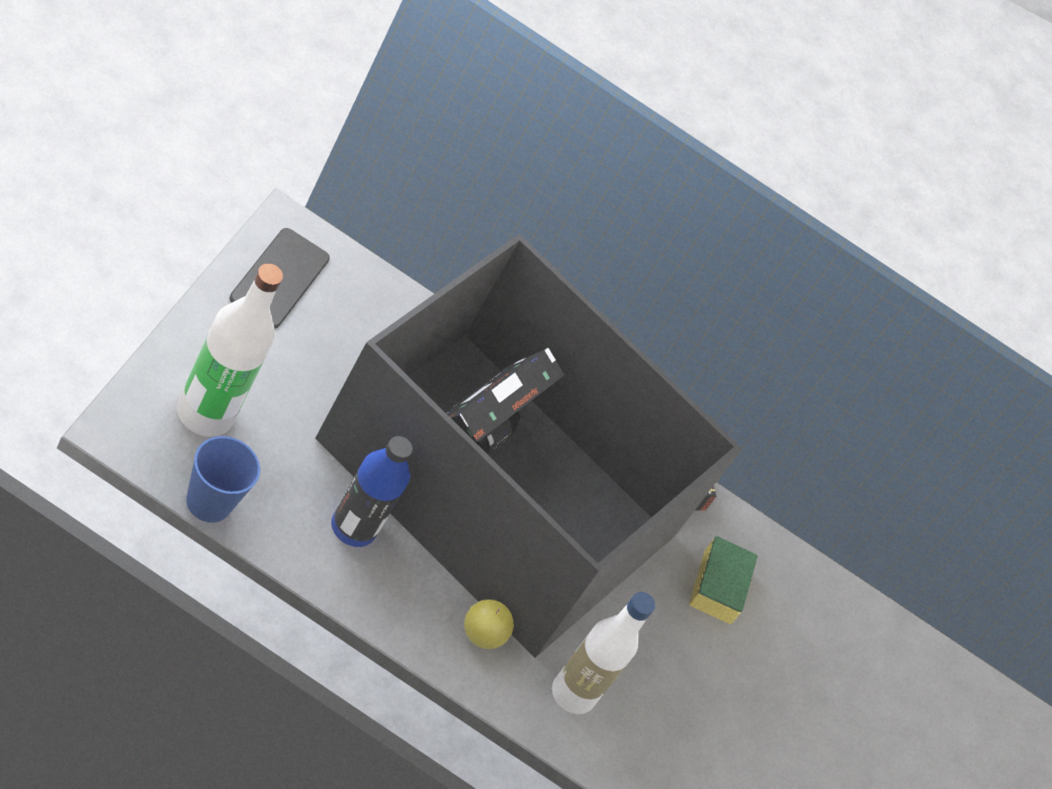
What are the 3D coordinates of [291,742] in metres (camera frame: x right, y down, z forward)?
(-0.273, 0.404, 3.180)

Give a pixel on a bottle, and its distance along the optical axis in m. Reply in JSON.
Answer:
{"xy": [601, 657], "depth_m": 3.304}

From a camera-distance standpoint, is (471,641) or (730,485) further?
(730,485)

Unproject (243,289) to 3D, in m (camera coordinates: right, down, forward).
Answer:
(-0.371, -0.137, 3.586)

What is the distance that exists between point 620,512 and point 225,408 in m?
0.556

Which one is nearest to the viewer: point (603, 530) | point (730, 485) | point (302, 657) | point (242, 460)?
point (242, 460)

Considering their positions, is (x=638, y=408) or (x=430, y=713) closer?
(x=638, y=408)

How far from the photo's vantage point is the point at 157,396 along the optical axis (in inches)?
135.97

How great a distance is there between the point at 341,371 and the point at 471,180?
1.659 ft

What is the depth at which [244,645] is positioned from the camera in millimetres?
3105

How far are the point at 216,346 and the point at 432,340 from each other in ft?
1.161

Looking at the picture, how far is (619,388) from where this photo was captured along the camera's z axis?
3.534 m

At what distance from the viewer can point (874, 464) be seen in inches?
156.30

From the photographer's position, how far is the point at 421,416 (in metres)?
3.339

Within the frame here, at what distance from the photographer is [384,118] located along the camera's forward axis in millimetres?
3965

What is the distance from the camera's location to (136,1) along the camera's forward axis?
16.622 feet

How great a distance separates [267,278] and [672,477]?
2.098 feet

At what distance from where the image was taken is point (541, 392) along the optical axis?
11.486 ft
